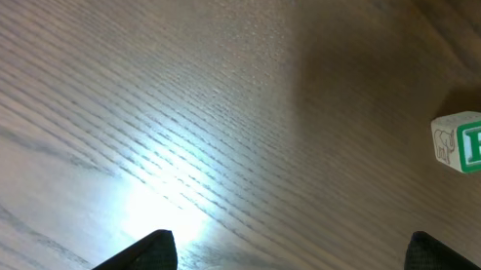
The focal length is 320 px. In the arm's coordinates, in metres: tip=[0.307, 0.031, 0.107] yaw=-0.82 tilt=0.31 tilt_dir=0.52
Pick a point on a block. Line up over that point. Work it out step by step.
Block: at (468, 134)
Where the gripper would land: (274, 159)
Offset right in the picture ≈ 0.112 m
Offset up in the picture ≈ 0.022 m
Picture right, in the arm's axes = (cos(yaw), sin(yaw)) = (cos(-0.82), sin(-0.82)) = (0.682, -0.731)
Picture up, in the arm's axes = (-sin(yaw), cos(yaw)) = (0.731, 0.682)
Move = offset right × picture right + offset up × picture up = 0.112 × (0.682, -0.731) + 0.022 × (0.731, 0.682) = (0.092, -0.067) m
Target = tip + move = (0.307, 0.031) + (0.092, -0.067) = (0.399, -0.036) m
Length of the move = √(0.092² + (-0.067)²) = 0.114 m
Lined up before moving (within 0.02 m)? 0.114 ≥ 0.02, so no
